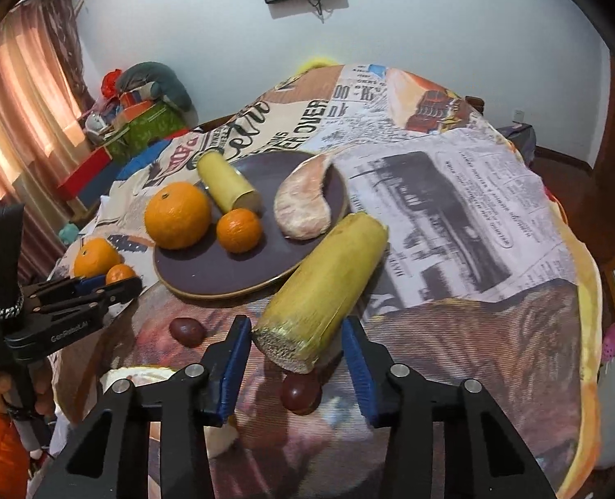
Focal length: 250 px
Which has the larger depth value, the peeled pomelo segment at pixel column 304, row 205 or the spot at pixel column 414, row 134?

spot at pixel column 414, row 134

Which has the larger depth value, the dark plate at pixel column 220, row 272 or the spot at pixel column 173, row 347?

dark plate at pixel column 220, row 272

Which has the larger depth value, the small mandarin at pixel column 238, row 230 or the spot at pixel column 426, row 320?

small mandarin at pixel column 238, row 230

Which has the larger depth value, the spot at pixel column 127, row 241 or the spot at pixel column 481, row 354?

spot at pixel column 127, row 241

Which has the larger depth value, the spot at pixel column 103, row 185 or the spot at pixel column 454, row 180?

spot at pixel column 103, row 185

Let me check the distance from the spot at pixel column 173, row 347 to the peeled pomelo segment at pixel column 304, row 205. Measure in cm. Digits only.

14.6

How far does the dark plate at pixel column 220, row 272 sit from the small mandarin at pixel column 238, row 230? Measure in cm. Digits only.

3.9

